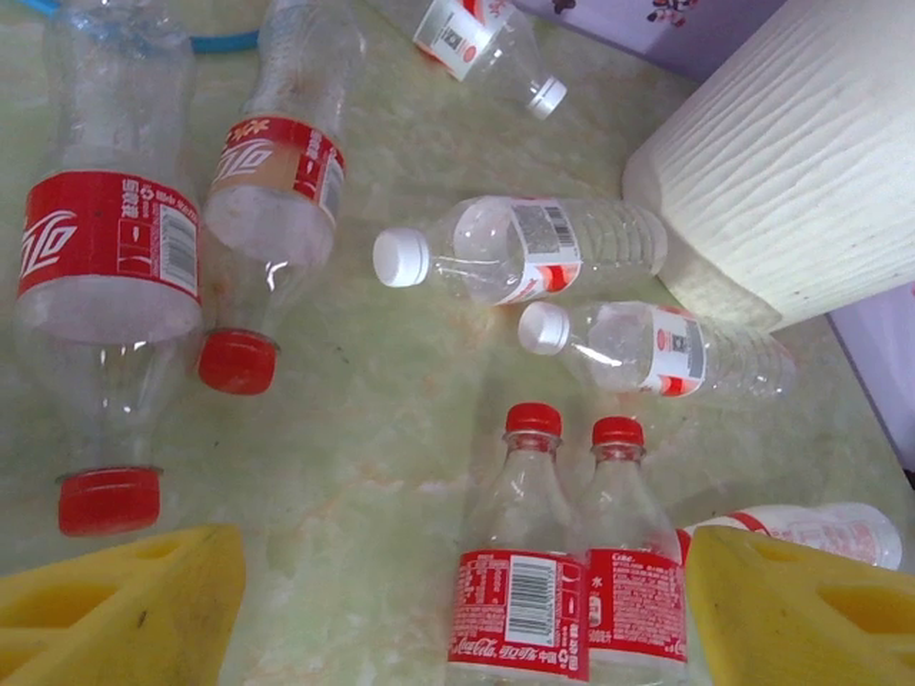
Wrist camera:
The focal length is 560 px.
Seen through the back of a slide of this image, which side holds the white-capped bottle located at <621, 346>, left or right? Answer: Left.
Of the two upright gridlines in a rule-of-thirds overlay, which one, right or left, is closer to the white-capped bottle located at <621, 346>? Answer: Right.
